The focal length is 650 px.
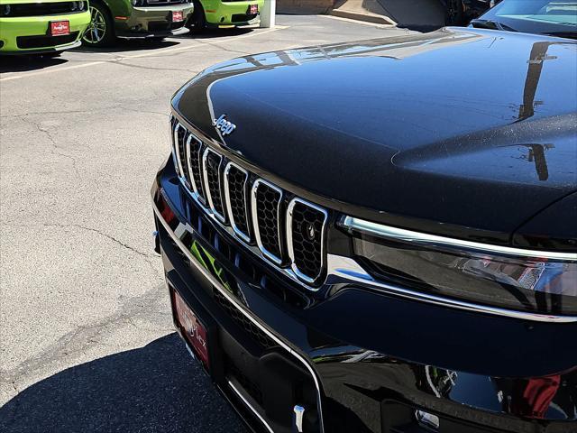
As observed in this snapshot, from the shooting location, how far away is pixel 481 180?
138 centimetres

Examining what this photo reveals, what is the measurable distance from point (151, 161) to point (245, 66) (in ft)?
9.91

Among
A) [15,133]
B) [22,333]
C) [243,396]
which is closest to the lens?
[243,396]

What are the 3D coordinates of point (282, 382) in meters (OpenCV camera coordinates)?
(-0.01, 0.41, 1.58)

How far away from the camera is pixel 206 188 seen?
2.01 meters

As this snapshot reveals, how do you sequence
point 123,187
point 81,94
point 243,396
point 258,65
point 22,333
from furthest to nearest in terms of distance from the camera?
point 81,94, point 123,187, point 22,333, point 258,65, point 243,396

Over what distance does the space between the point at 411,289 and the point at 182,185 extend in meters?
1.14

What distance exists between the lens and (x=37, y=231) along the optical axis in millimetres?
4039

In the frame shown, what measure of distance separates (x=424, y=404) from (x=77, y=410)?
5.62 ft

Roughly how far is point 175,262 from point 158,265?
1.53 meters

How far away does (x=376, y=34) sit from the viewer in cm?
1474

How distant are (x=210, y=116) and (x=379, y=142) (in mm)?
662

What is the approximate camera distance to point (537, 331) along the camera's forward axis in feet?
4.21

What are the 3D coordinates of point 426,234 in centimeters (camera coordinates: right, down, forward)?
(29, 4, 138)

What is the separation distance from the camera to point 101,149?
5613 mm

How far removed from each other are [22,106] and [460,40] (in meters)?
5.49

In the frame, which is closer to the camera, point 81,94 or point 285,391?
point 285,391

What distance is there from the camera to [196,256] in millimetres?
1991

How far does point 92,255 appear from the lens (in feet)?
12.3

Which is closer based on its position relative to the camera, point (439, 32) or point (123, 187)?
point (439, 32)

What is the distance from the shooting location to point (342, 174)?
1498 millimetres

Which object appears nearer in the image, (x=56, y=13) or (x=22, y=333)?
(x=22, y=333)

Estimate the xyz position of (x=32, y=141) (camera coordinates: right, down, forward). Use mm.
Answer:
(-2284, -673, 5781)
